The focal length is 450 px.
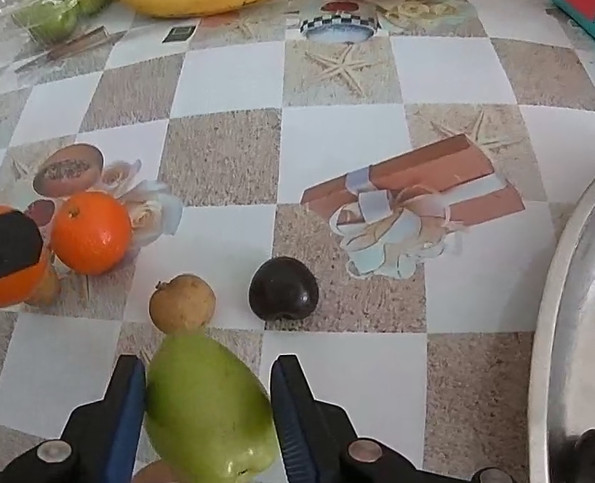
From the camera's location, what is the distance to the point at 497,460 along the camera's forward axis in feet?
0.465

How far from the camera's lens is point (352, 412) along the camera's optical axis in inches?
6.26

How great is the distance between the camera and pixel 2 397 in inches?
6.87

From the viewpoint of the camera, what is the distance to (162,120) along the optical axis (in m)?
0.246

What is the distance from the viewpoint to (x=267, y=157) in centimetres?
22.2

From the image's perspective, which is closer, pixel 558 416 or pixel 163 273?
pixel 558 416

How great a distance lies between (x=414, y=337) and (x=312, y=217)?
0.070m

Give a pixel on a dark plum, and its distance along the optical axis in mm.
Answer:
(284, 290), 169 mm

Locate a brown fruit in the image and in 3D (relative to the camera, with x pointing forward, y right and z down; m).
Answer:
(182, 305), at (0.167, -0.044, 0.025)

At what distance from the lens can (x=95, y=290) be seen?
0.199 meters

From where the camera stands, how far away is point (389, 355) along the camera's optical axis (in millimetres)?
168

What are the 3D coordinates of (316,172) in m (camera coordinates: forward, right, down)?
(0.214, 0.009, -0.033)

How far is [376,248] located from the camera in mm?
190

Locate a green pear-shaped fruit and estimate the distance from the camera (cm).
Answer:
(209, 412), 10.7 cm

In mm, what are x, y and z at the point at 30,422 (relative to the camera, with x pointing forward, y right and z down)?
(167, -120, 85)

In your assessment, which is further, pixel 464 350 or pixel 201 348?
pixel 464 350

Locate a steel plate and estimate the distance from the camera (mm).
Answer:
(569, 263), 142 mm

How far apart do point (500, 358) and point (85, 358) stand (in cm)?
17.9

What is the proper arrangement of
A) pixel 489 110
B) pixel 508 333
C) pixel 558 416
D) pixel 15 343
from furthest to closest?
pixel 489 110 > pixel 15 343 > pixel 508 333 > pixel 558 416

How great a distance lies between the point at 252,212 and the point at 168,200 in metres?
0.046

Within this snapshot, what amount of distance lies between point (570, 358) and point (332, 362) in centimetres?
10.0
